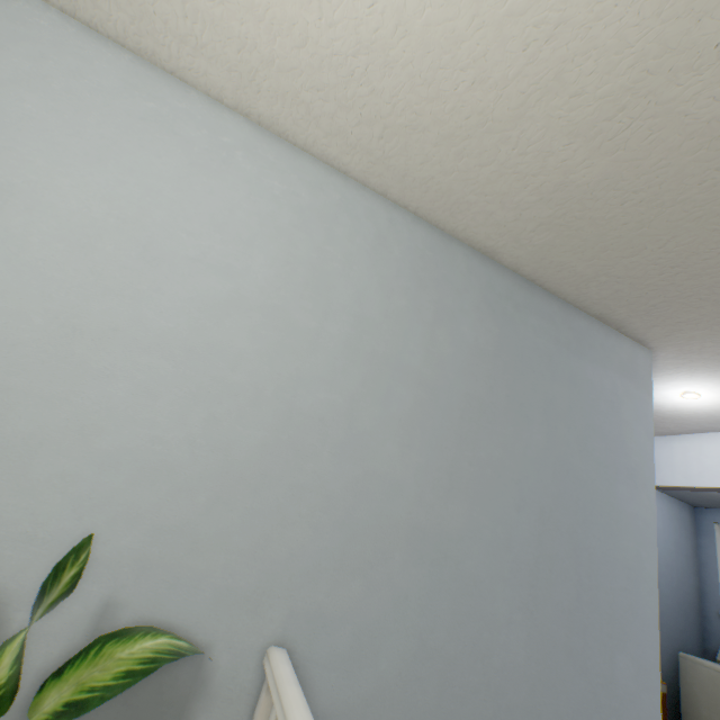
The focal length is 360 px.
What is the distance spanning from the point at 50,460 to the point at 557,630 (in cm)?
177

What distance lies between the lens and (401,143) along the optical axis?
54.4 inches

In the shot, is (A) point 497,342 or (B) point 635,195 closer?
(B) point 635,195

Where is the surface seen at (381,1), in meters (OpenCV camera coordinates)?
(0.06, -1.02, 1.03)

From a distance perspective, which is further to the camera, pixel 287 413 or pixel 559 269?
pixel 559 269

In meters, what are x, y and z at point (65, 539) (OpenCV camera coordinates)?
(-0.75, 0.46, 0.92)

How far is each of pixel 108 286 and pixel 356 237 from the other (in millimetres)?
907

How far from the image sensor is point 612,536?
156 cm

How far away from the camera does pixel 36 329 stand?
102 centimetres

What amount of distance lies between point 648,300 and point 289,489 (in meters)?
1.84

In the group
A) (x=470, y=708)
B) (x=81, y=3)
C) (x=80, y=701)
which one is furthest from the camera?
(x=81, y=3)

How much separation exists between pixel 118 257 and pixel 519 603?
1.83m

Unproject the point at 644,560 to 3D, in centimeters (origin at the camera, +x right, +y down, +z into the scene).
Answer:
(125, 89, 159)

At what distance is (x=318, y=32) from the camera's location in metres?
1.14

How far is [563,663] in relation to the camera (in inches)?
51.8

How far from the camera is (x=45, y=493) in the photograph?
0.93 m

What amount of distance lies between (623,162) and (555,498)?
128cm

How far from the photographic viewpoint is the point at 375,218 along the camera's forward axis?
1.58 meters

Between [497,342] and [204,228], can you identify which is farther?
[497,342]

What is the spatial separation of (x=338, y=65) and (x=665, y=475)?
3489 mm

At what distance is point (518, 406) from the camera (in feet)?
5.17

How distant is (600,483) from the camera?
1623mm

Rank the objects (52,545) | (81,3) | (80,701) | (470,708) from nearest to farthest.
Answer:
(80,701)
(52,545)
(470,708)
(81,3)
